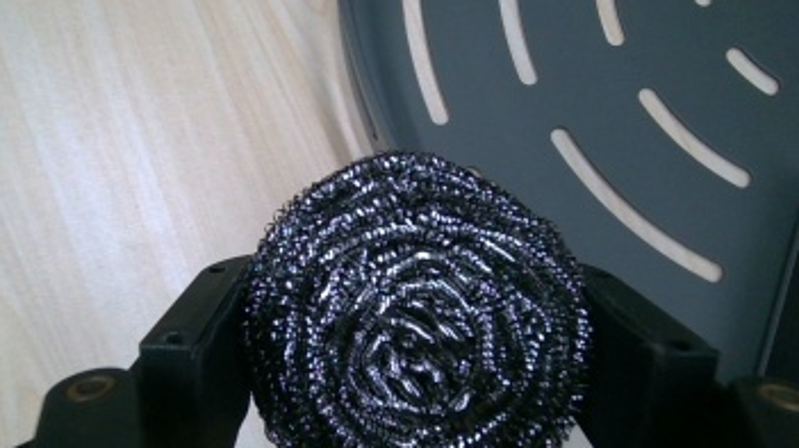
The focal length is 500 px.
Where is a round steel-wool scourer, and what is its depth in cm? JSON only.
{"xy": [417, 328], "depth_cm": 7.3}
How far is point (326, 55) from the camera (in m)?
0.203
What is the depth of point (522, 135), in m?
0.198
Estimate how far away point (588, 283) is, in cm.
8.7
